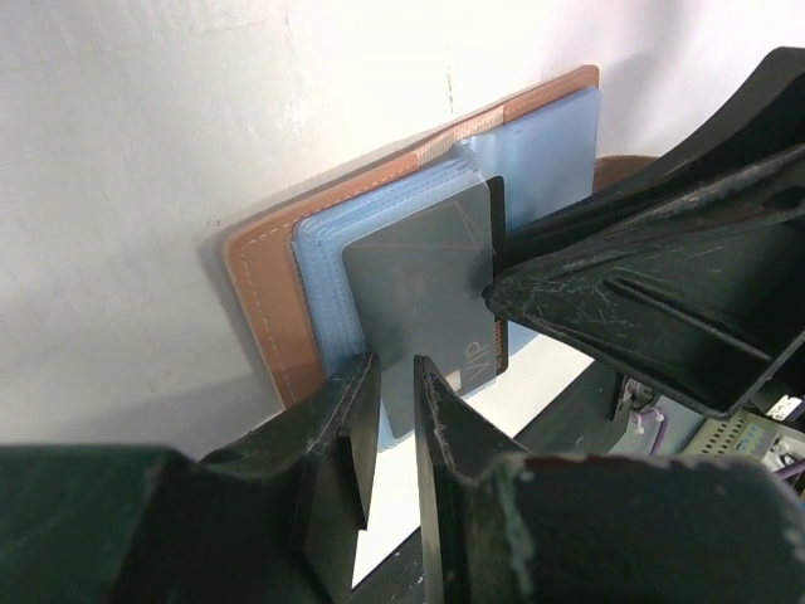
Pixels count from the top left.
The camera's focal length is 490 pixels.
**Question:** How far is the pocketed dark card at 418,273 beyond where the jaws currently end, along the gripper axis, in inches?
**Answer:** 0.7 inches

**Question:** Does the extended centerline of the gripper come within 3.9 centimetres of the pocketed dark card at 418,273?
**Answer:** yes

